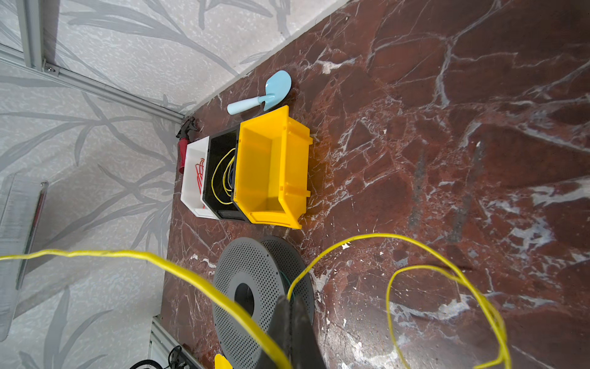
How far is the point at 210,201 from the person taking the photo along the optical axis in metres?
0.470

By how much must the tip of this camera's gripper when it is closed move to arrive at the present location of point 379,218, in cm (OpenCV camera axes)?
(12.9, -0.9, 19.1)

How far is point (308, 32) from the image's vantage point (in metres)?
0.422

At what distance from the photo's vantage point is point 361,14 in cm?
34.6

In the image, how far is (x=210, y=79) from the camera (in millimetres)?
651

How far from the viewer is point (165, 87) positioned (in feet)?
2.294

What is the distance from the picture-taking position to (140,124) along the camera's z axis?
0.784m

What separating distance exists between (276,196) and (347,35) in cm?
29.9

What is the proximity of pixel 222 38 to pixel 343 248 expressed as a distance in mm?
528

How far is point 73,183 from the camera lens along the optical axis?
0.643m

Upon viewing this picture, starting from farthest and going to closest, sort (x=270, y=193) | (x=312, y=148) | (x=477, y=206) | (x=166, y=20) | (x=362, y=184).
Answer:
(x=166, y=20)
(x=270, y=193)
(x=312, y=148)
(x=362, y=184)
(x=477, y=206)

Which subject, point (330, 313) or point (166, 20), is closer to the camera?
point (330, 313)

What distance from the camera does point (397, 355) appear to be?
251mm

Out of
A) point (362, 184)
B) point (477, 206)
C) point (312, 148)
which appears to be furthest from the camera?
point (312, 148)

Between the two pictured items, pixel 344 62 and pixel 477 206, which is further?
pixel 344 62

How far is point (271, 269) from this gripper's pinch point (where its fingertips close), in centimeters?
23.1

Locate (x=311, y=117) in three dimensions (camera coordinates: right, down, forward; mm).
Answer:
(45, -119, 388)

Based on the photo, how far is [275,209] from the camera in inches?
16.30

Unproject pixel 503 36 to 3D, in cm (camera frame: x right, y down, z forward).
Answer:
(23.5, -15.1, 22.5)

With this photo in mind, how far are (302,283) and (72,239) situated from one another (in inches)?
29.00

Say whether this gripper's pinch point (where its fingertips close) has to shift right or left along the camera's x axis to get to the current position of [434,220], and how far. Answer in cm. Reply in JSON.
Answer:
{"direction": "right", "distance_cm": 17.5}

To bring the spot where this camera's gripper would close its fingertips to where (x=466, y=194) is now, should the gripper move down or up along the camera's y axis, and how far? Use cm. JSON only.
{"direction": "up", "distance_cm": 4.2}

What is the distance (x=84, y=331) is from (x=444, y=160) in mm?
1006

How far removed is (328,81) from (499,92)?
231mm

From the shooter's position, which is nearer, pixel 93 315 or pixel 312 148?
pixel 312 148

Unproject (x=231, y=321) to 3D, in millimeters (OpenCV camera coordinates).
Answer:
(-97, 221, 362)

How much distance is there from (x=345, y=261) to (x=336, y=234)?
1.50 inches
